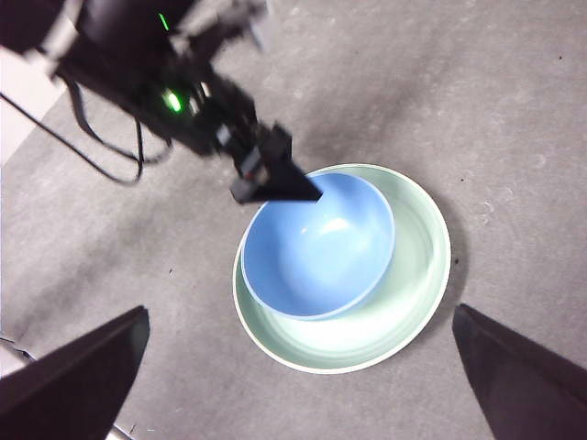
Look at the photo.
The correct sideways move for the gripper to line up with the blue bowl near x=316, y=256 is to the right.
As viewed by the camera, the green plate near x=355, y=339 sits, relative to the gripper fingers, on the right.
the on-screen vertical direction for getting the green plate near x=355, y=339 to the blue bowl near x=316, y=256 is up
